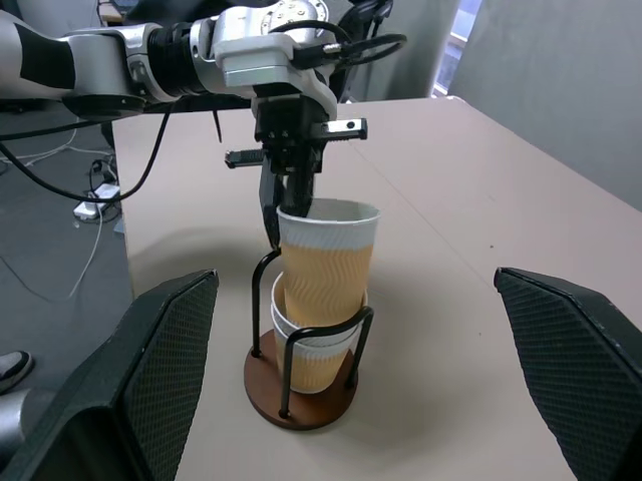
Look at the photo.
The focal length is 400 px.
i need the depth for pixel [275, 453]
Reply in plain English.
It's roughly 308 mm from the lens.

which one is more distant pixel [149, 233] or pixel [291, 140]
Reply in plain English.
The farther one is pixel [149, 233].

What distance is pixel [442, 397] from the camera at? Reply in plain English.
Estimated at 351 mm.

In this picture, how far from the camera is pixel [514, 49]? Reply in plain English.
About 1128 mm from the camera.

